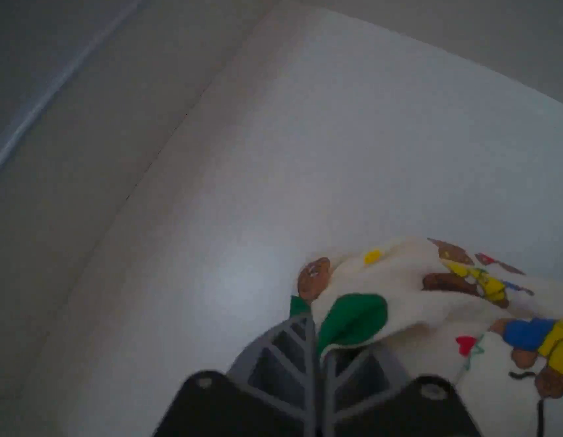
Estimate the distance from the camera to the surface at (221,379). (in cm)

8.0 cm.

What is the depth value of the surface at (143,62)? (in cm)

48.8 cm.

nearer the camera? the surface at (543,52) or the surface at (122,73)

The surface at (122,73).

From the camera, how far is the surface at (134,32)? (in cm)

44.5 cm.

